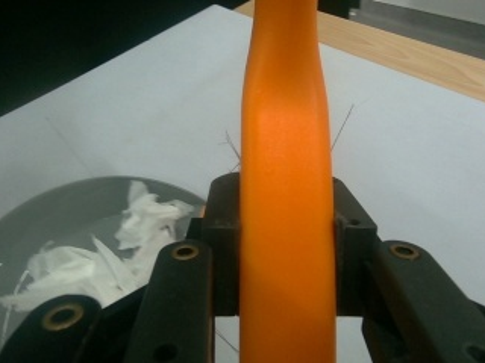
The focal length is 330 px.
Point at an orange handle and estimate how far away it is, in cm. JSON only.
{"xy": [287, 304], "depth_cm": 7.5}
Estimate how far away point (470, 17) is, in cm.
135.3
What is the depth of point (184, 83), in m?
0.37
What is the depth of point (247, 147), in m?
0.09
